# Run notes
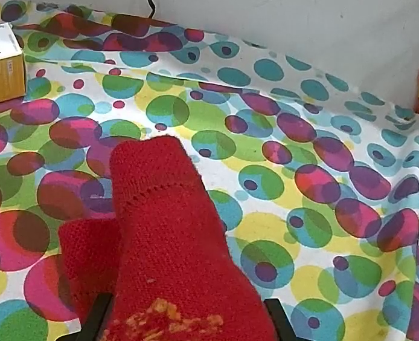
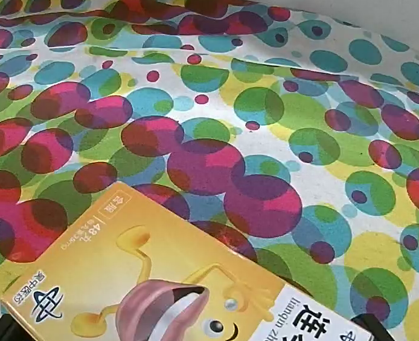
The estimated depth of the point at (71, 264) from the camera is 0.09 metres.
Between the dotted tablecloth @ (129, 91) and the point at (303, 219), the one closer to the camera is the point at (303, 219).
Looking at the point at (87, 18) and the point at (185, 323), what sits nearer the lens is the point at (185, 323).
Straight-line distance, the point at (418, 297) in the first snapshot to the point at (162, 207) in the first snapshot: 0.14 metres.
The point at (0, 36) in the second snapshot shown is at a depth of 0.23 metres.
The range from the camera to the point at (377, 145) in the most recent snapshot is 0.17 metres.
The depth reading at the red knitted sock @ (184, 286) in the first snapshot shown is 0.08 metres.
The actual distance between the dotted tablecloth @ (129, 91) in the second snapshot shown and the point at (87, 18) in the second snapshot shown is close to 0.09 metres.
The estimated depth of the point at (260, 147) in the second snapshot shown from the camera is 0.16 metres.
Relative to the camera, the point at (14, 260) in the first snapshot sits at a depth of 0.13 metres.
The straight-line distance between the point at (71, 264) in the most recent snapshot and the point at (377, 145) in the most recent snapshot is 0.15 metres.
